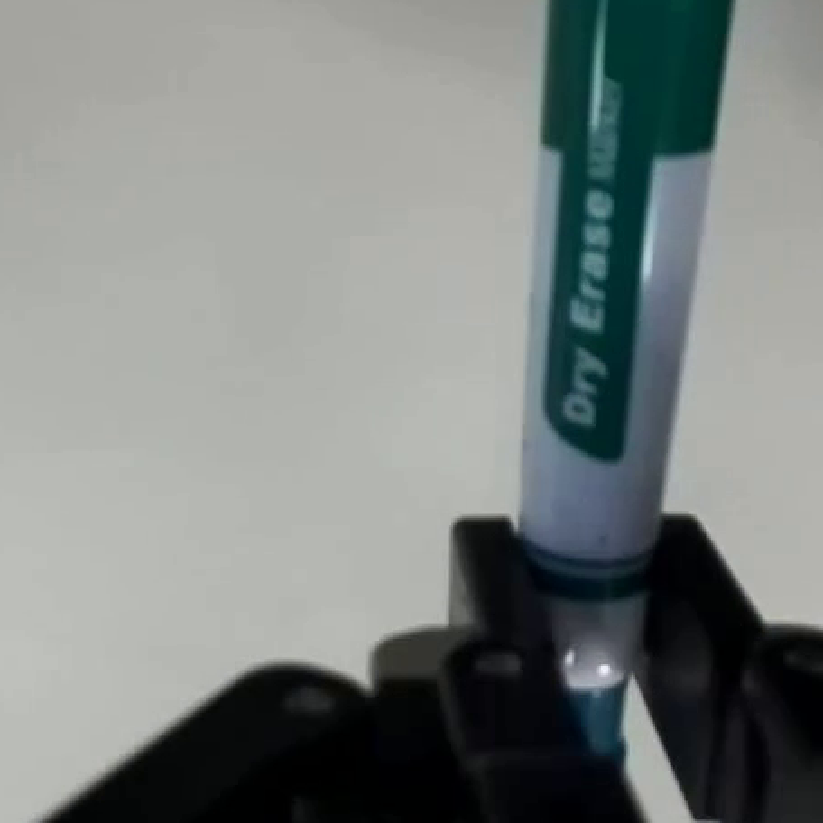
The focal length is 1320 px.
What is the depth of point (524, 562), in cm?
15.4
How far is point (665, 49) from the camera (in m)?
0.122
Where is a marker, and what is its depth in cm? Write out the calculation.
Location: (623, 219)
Edge pixels: (534, 233), (697, 256)
Apparent size = √((697 - 534)² + (256 - 233)²) = 165 px
True size ≈ 1.7 cm
Distance from the camera = focal length × true size / apparent size = 1320 × 1.7 / 165 = 13.6 cm
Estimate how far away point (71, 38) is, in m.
0.461
